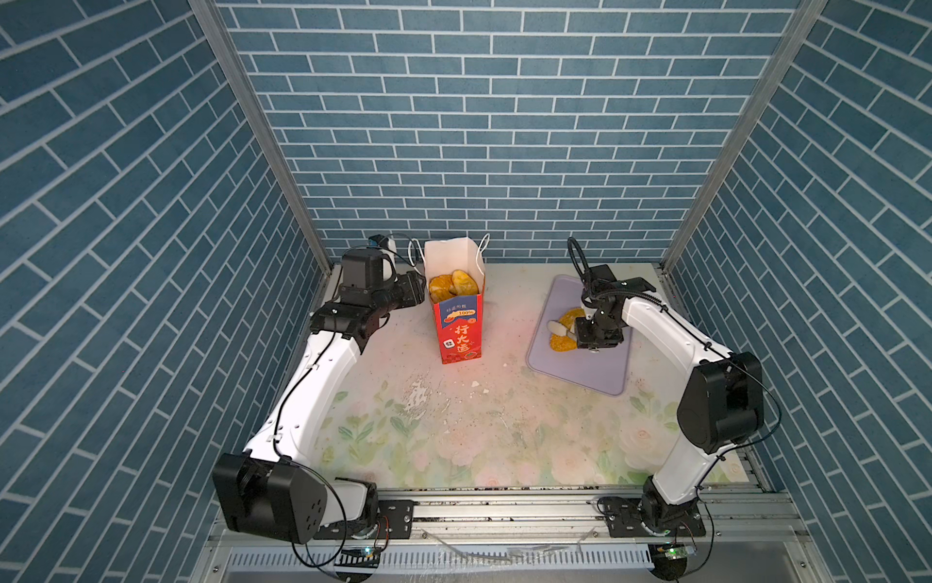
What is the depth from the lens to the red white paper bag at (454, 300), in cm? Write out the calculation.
True size ≈ 33.1 cm
Opposite edges: (449, 239), (458, 362)
Size in the image = √((458 - 449)² + (362 - 239)²) = 123 px
Focal length ≈ 360 px
Depth = focal length · true size / size in the image = 360 · 33.1 / 123 = 96.9 cm
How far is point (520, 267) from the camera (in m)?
1.242
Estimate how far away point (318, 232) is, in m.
1.185
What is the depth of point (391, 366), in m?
0.998
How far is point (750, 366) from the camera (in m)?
0.486
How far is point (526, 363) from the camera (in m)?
0.991
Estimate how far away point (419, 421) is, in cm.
89.4
